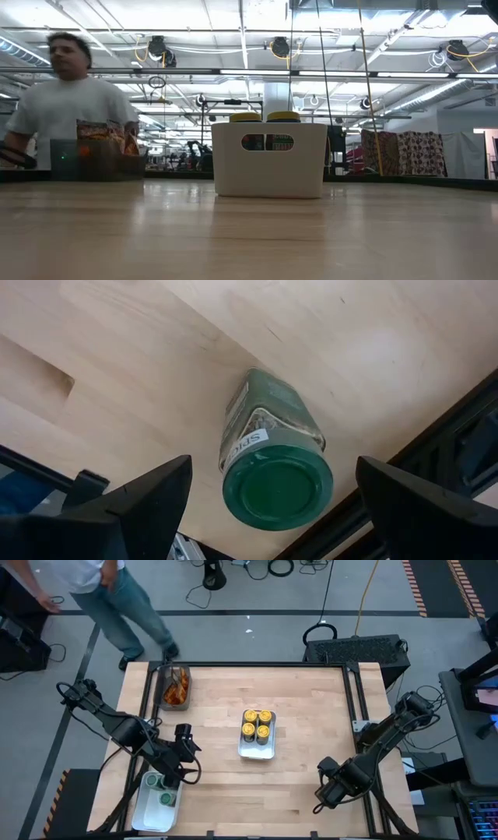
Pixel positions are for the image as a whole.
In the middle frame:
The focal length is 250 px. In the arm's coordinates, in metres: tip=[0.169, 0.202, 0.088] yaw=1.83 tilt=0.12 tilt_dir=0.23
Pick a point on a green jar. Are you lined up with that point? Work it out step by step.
Green jar: at (272, 455)
Spot straight below the gripper: (275, 465)
Offset right in the picture ≈ -0.003 m
Offset up in the picture ≈ 0.012 m
Picture right, in the arm's axes = (cos(yaw), sin(yaw)) = (cos(1.83), sin(1.83)) = (-0.256, 0.967)
Picture up, in the arm's axes = (-sin(yaw), cos(yaw)) = (-0.967, -0.256)
Move = offset right · picture right + offset up · picture up = -0.003 · (-0.256, 0.967) + 0.012 · (-0.967, -0.256) = (-0.011, -0.006) m
Target = tip + move = (0.169, 0.202) + (-0.011, -0.006) = (0.158, 0.196) m
Length of the move = √((-0.011)² + (-0.006)²) = 0.013 m
Lined up (within 0.02 m)? 0.013 < 0.02, so yes
